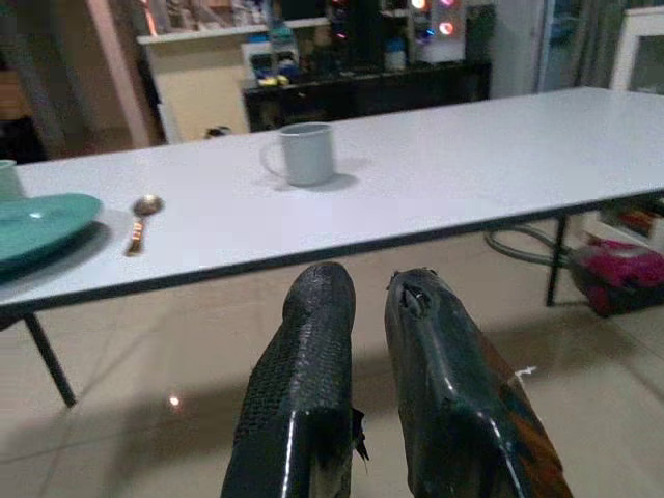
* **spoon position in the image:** (140, 220)
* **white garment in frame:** No.
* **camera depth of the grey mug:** 578 millimetres.
